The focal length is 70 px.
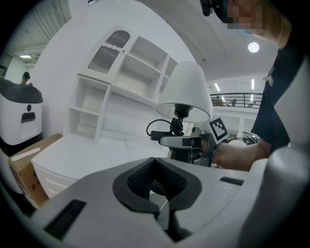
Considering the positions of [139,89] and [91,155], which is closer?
[91,155]

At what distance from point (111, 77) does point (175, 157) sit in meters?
0.652

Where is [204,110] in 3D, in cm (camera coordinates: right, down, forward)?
(11.1, -2.9, 14.6)

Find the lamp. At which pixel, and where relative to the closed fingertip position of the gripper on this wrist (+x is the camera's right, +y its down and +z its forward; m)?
(186, 92), offset (0.064, -0.125, 0.043)

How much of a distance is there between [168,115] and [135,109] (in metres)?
0.661

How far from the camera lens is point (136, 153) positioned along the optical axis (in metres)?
0.640

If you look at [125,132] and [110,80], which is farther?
[125,132]

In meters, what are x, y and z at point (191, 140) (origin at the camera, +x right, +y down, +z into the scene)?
(0.094, 0.043, 0.174)

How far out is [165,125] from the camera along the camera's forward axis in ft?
3.009

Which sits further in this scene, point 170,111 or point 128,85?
point 128,85

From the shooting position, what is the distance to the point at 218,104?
3.622m

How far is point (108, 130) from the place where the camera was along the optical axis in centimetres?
73.4

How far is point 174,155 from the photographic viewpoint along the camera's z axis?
202 millimetres

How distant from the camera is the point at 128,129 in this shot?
2.778 ft

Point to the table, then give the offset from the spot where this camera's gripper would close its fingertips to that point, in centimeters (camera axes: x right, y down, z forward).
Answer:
[97,150], offset (-43.6, 14.7, 33.0)

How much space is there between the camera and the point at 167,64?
2.265 ft

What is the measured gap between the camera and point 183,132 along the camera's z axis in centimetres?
139.4

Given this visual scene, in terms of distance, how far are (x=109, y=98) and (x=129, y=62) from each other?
16.61 inches

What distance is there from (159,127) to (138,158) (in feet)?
1.788
